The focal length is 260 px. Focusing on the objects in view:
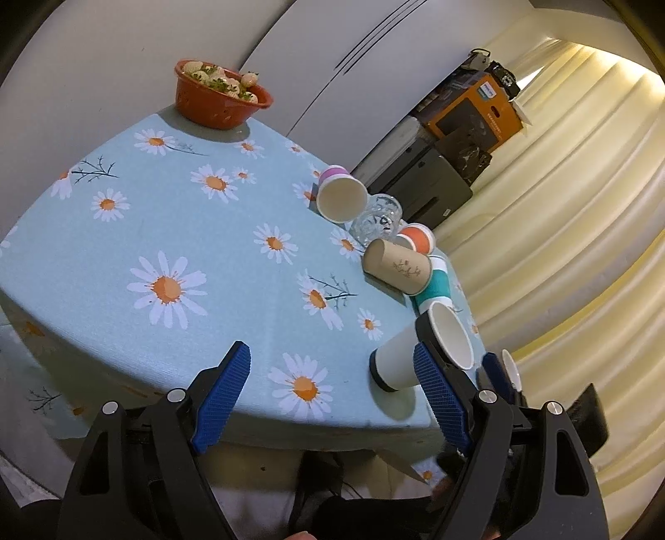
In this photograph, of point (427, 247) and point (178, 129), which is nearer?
point (178, 129)

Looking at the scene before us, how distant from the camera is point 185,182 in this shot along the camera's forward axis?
0.232 metres

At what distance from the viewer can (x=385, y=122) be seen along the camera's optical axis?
140.8 centimetres

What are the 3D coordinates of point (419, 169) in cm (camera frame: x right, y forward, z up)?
(43.9, 118.2, 55.9)

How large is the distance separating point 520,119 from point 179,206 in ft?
5.847

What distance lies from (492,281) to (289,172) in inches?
42.17

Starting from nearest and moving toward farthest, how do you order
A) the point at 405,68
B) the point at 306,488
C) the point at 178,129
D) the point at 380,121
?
1. the point at 178,129
2. the point at 306,488
3. the point at 405,68
4. the point at 380,121

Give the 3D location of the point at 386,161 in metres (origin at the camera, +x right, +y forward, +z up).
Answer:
(0.325, 1.447, 0.724)

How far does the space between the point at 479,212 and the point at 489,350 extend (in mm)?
748

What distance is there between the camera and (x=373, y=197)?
423 mm

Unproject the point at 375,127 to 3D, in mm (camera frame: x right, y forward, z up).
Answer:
(270, 1436, 973)

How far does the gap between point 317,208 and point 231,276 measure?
0.647 feet

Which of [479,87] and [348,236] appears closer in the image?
[348,236]

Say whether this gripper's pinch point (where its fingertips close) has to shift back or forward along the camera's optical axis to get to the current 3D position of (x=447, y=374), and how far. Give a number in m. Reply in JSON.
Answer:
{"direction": "back", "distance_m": 0.043}

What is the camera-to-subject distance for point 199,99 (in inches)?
10.12

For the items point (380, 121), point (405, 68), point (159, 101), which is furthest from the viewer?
point (380, 121)

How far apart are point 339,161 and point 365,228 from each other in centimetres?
141.5

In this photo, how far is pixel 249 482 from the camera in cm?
40.8

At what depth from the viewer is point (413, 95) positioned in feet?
4.122

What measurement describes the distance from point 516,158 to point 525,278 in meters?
0.727

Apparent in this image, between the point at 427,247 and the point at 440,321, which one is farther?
the point at 427,247

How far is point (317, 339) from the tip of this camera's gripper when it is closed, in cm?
10.9

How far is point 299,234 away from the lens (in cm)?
31.4

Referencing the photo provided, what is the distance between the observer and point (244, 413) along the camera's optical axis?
0.509ft

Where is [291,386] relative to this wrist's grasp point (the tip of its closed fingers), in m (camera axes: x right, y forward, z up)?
(-0.033, 0.059, -0.051)

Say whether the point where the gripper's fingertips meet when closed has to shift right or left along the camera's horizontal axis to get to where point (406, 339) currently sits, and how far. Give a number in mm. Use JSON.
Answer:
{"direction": "right", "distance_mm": 68}

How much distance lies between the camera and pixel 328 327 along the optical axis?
256 millimetres
